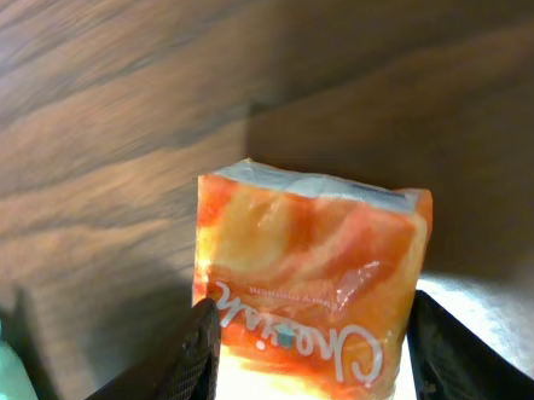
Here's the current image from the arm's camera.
the orange pack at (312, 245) offset from gripper (L/R) ... 0.2 cm to the right
